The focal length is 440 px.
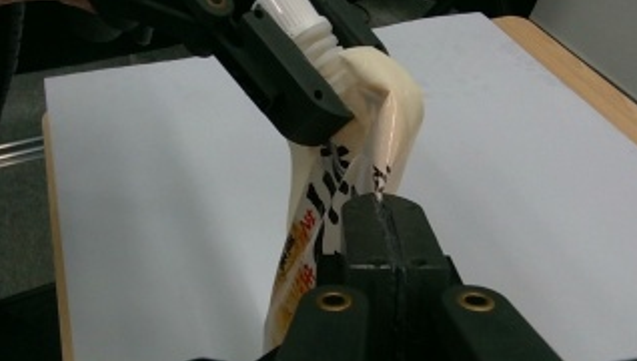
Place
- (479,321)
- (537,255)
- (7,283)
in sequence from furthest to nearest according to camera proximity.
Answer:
(7,283) → (537,255) → (479,321)

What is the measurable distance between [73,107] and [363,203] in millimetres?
388

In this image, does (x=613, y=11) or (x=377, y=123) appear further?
(x=613, y=11)

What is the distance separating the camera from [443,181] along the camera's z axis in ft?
1.198

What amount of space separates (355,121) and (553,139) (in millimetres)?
362

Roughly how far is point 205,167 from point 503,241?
24.5 cm

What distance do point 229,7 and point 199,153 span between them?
10.37 inches

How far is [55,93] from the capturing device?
422mm

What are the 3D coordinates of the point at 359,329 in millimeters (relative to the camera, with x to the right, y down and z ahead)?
(6, 22, 62)

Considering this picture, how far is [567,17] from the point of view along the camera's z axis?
149.0 centimetres

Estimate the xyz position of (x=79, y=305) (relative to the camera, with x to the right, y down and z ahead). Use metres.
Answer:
(-0.153, 0.080, 0.281)

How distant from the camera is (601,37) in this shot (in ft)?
4.592

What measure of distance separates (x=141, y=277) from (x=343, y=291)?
260 mm

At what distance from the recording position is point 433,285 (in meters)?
0.076

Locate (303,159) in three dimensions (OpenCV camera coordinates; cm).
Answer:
(-0.5, -0.7, 14.1)

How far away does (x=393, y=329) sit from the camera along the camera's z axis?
0.078 metres

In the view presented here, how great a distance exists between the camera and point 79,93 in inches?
16.59

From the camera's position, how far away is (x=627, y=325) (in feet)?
0.928

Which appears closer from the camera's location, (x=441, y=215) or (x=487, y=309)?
(x=487, y=309)

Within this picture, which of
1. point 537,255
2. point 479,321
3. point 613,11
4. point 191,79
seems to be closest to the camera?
point 479,321

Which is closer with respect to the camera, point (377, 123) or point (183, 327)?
point (377, 123)

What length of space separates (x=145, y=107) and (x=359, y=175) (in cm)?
35.1

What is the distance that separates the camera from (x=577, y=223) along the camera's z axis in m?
0.340
